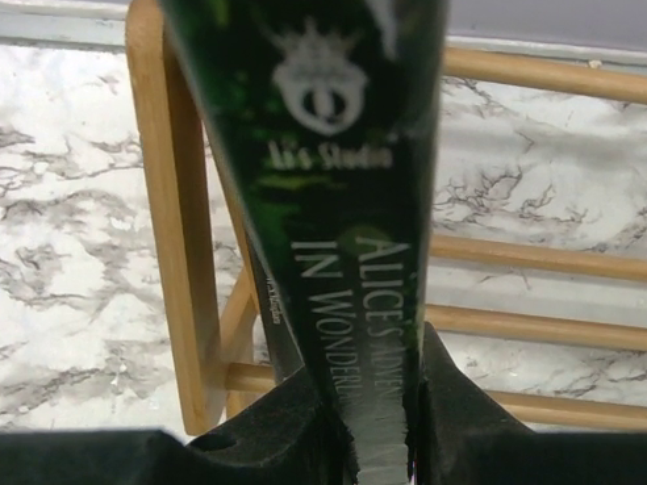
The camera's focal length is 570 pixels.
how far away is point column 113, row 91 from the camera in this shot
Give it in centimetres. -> It's 44.5 centimetres away.
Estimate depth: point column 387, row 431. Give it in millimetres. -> Roughly 105 millimetres.
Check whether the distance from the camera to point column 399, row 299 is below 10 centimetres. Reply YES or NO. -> YES
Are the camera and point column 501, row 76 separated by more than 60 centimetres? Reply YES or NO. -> NO
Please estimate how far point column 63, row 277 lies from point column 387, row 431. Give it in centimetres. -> That's roughly 36.5 centimetres.
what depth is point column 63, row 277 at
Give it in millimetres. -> Its depth is about 418 millimetres.
